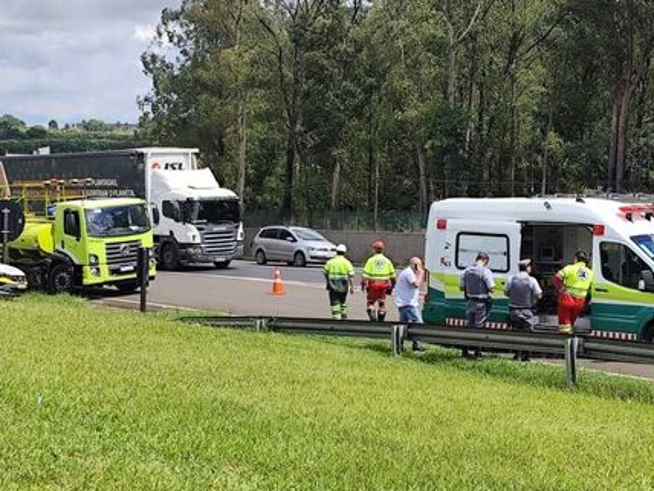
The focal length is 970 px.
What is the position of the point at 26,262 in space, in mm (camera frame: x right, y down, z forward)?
(-7690, 427, 24896)

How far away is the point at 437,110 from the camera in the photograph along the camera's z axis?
153 feet

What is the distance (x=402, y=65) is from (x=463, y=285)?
121 ft

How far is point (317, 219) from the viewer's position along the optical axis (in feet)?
153

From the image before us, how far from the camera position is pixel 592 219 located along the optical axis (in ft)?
47.2

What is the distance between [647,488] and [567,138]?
51728 mm

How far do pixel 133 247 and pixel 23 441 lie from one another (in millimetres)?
19140

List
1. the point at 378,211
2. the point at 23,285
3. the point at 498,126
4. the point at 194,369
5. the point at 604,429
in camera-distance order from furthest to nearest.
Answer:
the point at 498,126 > the point at 378,211 > the point at 23,285 > the point at 194,369 > the point at 604,429

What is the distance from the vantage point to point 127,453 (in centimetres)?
617

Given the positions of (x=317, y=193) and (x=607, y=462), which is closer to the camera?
(x=607, y=462)

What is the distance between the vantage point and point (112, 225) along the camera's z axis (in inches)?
980

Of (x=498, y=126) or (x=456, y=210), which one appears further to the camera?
(x=498, y=126)

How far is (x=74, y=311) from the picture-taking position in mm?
17526

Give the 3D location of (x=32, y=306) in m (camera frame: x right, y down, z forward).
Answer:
(-5.51, 1.14, 18.21)

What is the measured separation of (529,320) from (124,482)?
379 inches

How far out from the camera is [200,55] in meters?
57.2

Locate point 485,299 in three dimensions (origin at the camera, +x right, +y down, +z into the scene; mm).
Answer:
(2376, 802, 14523)

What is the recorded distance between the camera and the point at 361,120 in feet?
170

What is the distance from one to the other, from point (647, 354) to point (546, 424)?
10.1ft

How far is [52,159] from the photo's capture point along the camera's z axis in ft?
108

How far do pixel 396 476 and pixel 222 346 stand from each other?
7172 mm

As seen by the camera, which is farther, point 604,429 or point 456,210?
point 456,210

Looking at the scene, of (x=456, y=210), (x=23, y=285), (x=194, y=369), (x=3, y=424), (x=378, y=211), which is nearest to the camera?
(x=3, y=424)
